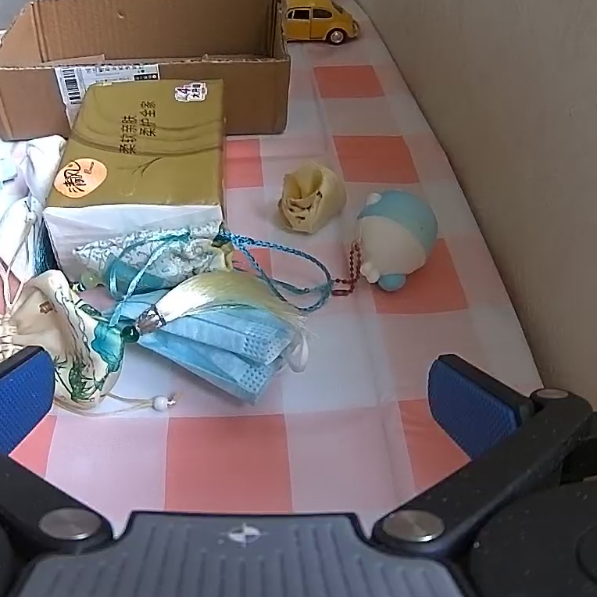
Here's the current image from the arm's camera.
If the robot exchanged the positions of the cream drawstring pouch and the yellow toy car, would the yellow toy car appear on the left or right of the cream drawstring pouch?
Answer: left
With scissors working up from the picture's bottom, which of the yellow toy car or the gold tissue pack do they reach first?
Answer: the gold tissue pack
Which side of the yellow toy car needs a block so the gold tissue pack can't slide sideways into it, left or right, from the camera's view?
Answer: left
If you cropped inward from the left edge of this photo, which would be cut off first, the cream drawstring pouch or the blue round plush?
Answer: the cream drawstring pouch
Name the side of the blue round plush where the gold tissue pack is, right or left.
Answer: left
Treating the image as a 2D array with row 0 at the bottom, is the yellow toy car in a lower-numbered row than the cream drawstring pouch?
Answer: no
